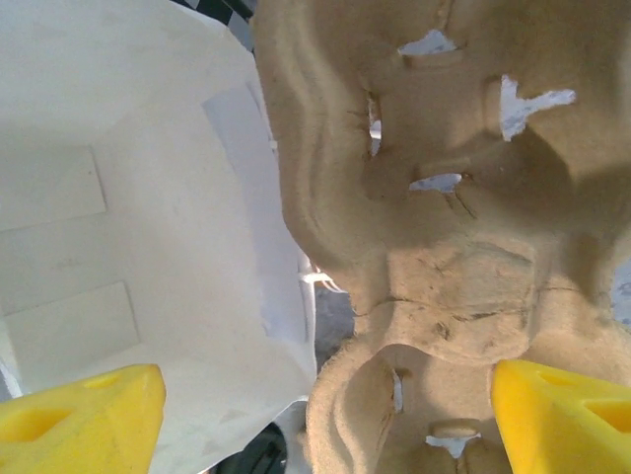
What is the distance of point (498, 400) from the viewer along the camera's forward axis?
0.090m

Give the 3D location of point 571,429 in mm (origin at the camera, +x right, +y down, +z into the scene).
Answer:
(42, 32, 65)

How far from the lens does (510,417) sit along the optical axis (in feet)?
0.279

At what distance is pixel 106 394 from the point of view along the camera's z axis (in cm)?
7.4

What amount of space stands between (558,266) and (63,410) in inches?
4.52

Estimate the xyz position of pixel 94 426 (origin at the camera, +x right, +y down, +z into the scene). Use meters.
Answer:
(-0.040, 0.033, 0.067)

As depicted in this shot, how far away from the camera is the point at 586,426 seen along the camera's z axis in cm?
6.1

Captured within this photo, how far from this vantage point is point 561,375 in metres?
0.079

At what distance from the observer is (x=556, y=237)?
0.100 meters

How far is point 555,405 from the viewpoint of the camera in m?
0.069

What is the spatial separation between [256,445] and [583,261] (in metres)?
0.362

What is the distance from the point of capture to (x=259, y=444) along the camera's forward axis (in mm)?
377

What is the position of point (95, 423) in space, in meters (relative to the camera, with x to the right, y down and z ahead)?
(-0.040, 0.033, 0.067)

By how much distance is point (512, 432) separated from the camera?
0.277 feet
